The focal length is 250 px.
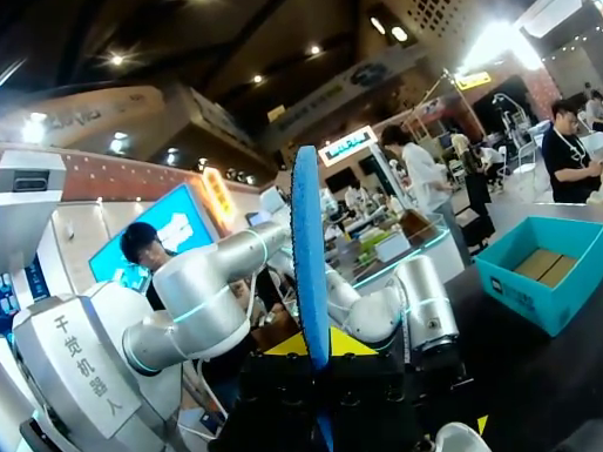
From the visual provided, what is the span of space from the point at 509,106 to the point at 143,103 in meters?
7.888

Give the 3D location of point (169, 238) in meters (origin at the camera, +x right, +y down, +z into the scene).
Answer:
(-0.836, 0.072, 1.401)

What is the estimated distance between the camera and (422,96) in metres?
5.195

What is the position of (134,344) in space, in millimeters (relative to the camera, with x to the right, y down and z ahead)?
(-354, 237, 382)

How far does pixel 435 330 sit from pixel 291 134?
6.531m

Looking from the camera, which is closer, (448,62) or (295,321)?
(295,321)

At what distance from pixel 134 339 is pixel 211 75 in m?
5.331

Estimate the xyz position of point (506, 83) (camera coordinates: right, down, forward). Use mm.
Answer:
(4742, -3532, 3600)

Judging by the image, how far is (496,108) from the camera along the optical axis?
417.5cm

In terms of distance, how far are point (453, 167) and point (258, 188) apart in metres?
5.220

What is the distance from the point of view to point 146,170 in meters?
3.399

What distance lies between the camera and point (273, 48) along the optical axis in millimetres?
4329

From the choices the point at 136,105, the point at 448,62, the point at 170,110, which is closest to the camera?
the point at 136,105

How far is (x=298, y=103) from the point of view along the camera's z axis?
19.936 ft

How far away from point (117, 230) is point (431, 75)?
7.111 metres

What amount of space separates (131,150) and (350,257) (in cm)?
356.7

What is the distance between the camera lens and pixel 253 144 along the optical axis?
6446 millimetres

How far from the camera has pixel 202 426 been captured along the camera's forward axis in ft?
2.715

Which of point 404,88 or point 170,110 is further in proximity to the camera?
point 404,88

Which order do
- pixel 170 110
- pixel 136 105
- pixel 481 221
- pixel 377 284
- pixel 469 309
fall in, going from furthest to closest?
pixel 170 110 > pixel 136 105 > pixel 481 221 > pixel 377 284 > pixel 469 309

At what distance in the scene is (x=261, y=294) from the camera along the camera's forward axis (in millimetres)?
2050

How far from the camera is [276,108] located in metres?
6.278

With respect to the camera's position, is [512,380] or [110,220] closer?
[512,380]
